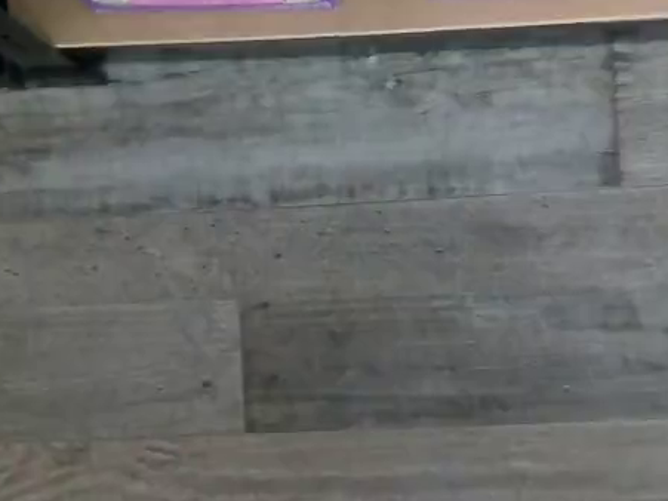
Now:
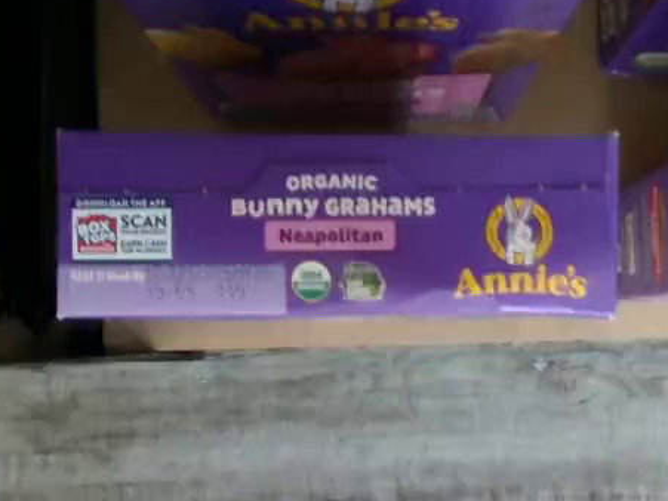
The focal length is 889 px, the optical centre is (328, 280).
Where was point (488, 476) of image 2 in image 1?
[346, 177]
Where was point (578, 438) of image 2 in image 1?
[420, 143]
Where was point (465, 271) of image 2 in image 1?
out of view
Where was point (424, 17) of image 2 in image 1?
out of view
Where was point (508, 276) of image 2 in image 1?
out of view
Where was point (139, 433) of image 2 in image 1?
[54, 149]
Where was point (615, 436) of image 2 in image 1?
[451, 140]
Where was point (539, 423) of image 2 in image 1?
[389, 132]
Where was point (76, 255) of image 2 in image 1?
out of view
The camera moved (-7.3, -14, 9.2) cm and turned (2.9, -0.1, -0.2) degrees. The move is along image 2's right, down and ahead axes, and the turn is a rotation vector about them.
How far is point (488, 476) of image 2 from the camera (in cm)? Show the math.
Match in image 1: (346, 177)
Lens distortion: small
Corrected for the turn = (346, 177) rotated by (-2.9, 0.1, 0.2) degrees = (348, 222)
Parallax in y = 222 - 476 = -254 px
Pixels from centre = 222 - 280 = -58 px
Depth = (focal length * move down - pixels from centre * move ahead) / parallax = (889 * (-14) - (-58) * 9.2) / (-254) = (-12446 - (-533.6)) / (-254) = -11912.4 / (-254) = 46.9 cm
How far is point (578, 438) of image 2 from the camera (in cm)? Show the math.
Match in image 1: (420, 143)
Lens distortion: small
Corrected for the turn = (420, 143) rotated by (-2.9, 0.1, 0.2) degrees = (421, 189)
Parallax in y = 189 - 438 = -249 px
Pixels from centre = 189 - 280 = -91 px
Depth = (focal length * move down - pixels from centre * move ahead) / parallax = (889 * (-14) - (-91) * 9.2) / (-249) = (-12446 - (-837.2)) / (-249) = -11608.8 / (-249) = 46.6 cm
